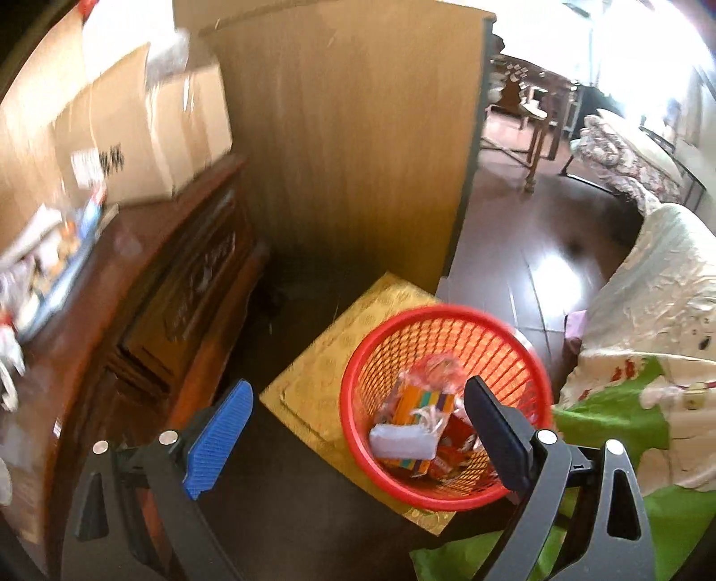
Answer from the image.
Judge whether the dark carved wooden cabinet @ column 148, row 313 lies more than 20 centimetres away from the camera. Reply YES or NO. YES
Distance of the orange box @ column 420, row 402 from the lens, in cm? 30.3 centimetres
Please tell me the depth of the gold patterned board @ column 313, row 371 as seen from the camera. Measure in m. 0.434 metres
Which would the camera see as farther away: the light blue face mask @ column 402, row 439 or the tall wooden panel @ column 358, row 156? the tall wooden panel
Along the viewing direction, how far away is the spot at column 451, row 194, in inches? 18.3 inches
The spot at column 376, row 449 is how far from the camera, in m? 0.270 metres
